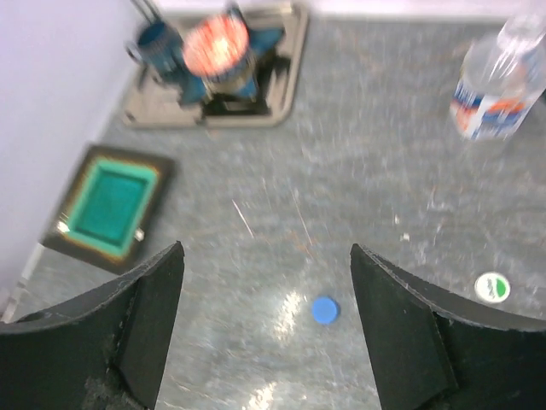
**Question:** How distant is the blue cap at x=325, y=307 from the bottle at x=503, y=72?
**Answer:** 31 cm

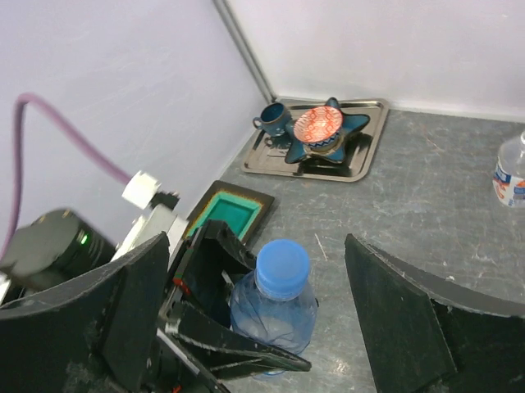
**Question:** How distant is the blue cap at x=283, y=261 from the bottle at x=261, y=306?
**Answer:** 6 cm

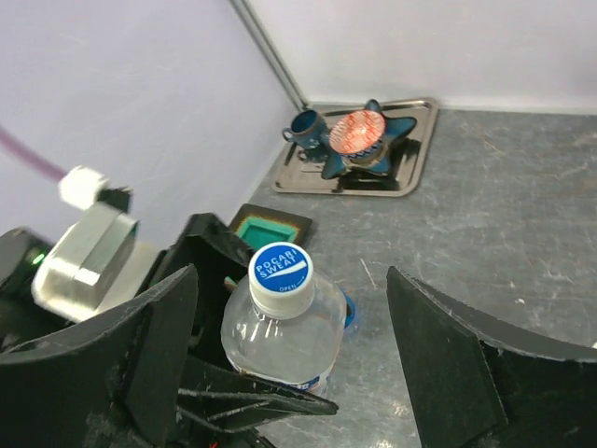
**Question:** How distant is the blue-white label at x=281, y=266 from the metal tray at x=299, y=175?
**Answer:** 70 cm

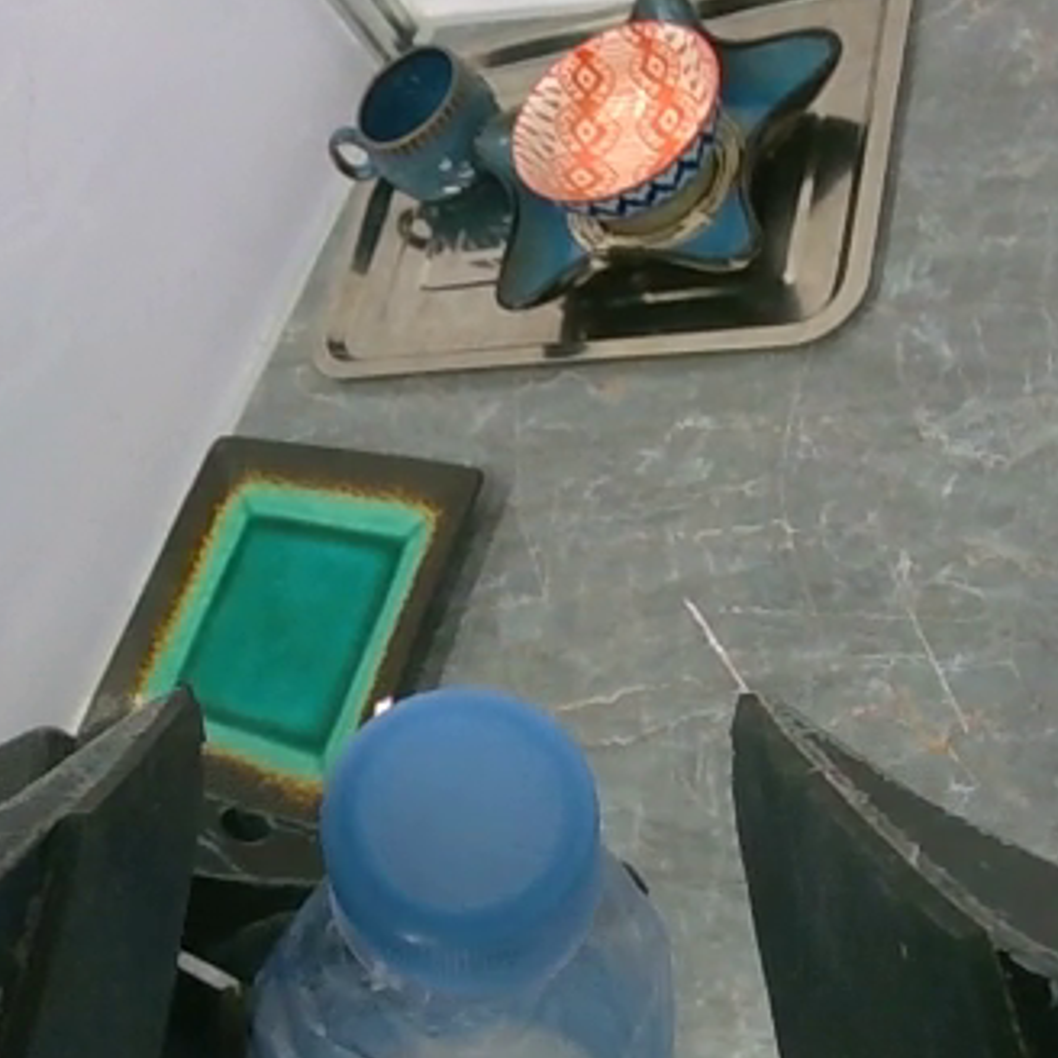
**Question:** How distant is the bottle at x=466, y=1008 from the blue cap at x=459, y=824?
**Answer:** 4 cm

